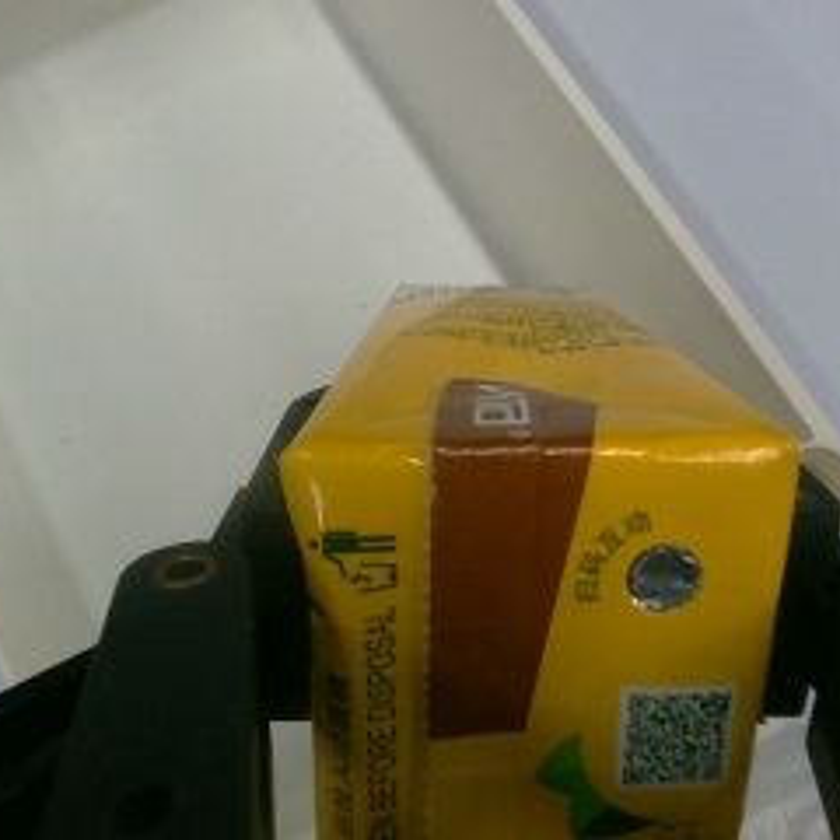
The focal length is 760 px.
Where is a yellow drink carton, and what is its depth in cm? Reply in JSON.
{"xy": [537, 565], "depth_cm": 6.9}
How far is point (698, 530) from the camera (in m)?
0.07
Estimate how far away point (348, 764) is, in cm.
7.5
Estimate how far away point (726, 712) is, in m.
0.07
